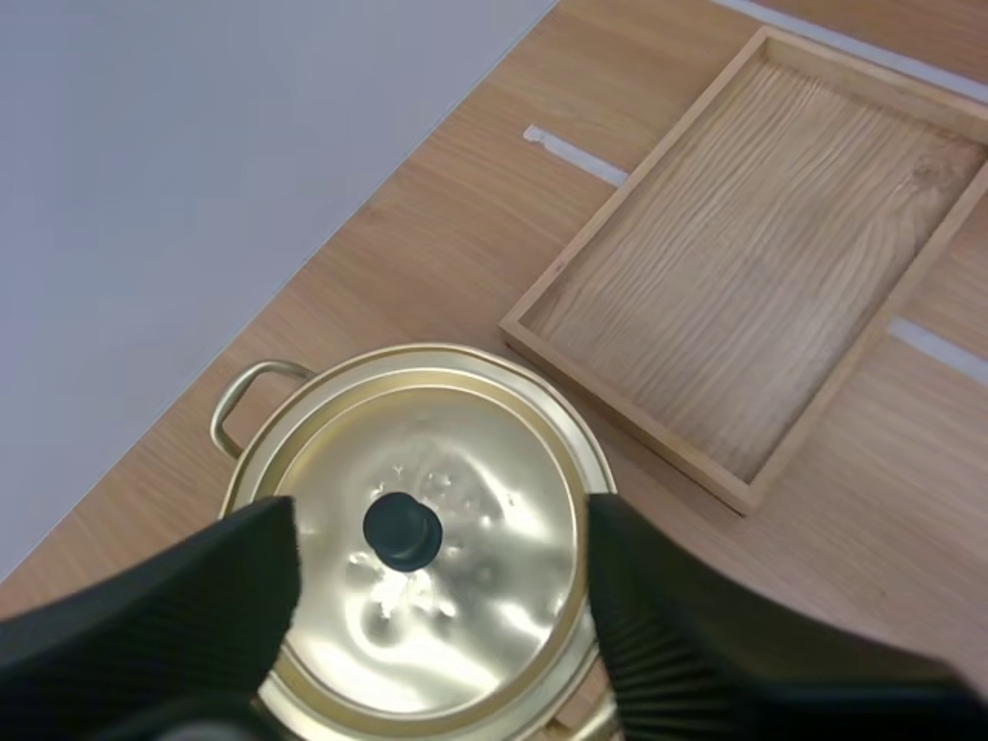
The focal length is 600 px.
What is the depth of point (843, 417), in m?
0.303
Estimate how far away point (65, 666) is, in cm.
6.1
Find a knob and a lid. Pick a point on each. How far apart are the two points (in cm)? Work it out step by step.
Knob: pixel (403, 530), depth ≈ 22.1 cm
Lid: pixel (465, 619), depth ≈ 23.0 cm
Offset across the image ≈ 4.3 cm
Depth offset = 23.0 - 22.1 = 0.9 cm
Distance = sqrt(offset across the image^2 + depth offset^2) = sqrt(4.3^2 + 0.9^2) = 4.4 cm
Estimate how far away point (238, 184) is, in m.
0.357
